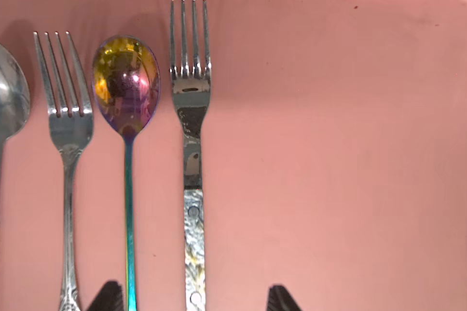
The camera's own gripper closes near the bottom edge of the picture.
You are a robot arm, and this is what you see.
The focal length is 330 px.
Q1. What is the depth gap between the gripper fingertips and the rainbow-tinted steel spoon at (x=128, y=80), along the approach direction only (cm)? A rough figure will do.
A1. 11 centimeters

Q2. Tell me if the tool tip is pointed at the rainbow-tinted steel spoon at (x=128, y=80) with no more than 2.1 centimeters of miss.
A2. no

